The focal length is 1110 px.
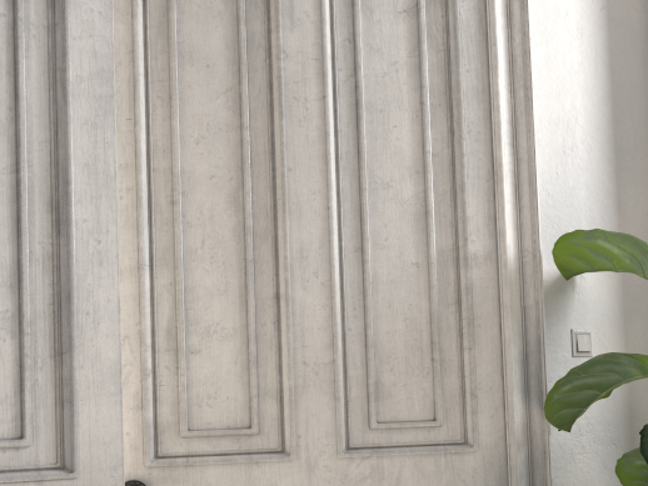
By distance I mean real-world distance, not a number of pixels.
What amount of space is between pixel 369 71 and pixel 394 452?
103 centimetres

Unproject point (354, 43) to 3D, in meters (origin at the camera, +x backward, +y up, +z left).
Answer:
(-3.06, 0.54, -0.08)

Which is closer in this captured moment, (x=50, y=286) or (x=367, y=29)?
(x=50, y=286)

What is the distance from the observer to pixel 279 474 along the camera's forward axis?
2817mm

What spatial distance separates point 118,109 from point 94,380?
83 cm

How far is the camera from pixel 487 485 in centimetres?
290

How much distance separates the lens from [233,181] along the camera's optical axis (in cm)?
295

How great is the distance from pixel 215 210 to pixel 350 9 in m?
0.67

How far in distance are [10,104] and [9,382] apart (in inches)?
22.8

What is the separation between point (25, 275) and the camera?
7.64 feet

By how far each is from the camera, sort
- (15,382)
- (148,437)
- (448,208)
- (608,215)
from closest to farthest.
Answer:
1. (15,382)
2. (148,437)
3. (448,208)
4. (608,215)

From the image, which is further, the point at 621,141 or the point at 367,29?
the point at 621,141

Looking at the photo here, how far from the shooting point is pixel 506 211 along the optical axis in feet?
9.87

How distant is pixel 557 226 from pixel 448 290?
1.29ft

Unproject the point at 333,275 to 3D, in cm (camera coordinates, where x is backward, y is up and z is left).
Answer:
(-292, -9, -3)

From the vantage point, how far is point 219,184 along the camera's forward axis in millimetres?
2937

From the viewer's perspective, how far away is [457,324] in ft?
9.75

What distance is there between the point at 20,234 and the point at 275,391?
2.73 ft

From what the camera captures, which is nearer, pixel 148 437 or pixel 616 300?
pixel 148 437

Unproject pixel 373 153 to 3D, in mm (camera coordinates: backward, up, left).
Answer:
(-3016, 241, -134)

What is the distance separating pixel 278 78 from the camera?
2985mm

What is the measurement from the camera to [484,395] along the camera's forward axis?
116 inches

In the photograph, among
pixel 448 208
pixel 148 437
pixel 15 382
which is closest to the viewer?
pixel 15 382
